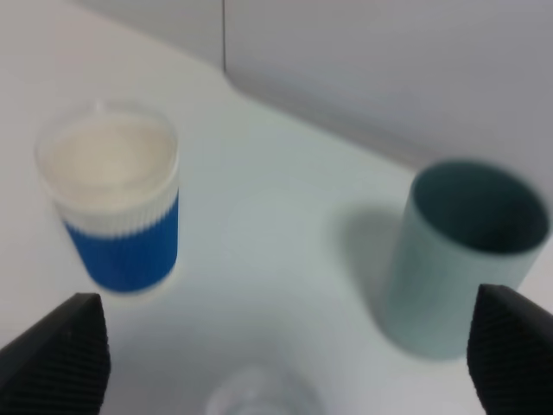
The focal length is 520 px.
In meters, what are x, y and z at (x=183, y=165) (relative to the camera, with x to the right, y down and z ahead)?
(-0.081, -0.036, 0.450)

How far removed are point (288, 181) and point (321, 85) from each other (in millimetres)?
106

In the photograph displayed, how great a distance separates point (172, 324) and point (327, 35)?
10.79 inches

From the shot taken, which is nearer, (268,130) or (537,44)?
(537,44)

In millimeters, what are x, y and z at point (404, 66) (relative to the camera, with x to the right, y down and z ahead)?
(102, -114, 427)

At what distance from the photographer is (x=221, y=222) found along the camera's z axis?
404 mm

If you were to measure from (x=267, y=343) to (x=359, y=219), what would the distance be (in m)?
0.135

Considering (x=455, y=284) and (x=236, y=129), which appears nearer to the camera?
(x=455, y=284)

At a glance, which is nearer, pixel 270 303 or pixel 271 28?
pixel 270 303

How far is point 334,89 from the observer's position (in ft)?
1.583

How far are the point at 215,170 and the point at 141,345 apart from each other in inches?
6.79

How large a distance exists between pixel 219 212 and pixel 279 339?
121 mm

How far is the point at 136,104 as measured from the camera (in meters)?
0.511

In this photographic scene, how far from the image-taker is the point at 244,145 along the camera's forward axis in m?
0.476

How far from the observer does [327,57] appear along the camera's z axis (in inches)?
18.37

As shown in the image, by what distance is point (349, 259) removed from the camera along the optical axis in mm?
385

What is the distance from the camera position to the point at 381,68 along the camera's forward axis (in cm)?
44.1

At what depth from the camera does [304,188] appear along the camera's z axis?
44.0 centimetres

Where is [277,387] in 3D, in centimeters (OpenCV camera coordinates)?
(0.0, 10.6, 31.1)

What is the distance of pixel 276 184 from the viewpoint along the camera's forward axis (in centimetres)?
44.0

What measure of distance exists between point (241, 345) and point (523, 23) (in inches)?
11.09
